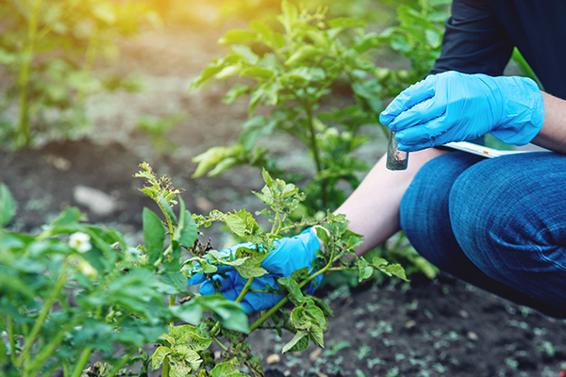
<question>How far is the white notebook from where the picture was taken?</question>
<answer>65.6 centimeters</answer>
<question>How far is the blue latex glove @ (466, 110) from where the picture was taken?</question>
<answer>57.4 centimeters</answer>
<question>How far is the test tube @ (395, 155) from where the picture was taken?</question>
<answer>59.2 centimeters</answer>
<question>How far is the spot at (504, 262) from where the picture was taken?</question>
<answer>56.3 centimeters</answer>
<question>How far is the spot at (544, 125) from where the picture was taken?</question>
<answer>59.1 centimeters</answer>
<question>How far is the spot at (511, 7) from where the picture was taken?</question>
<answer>67.1 centimeters</answer>
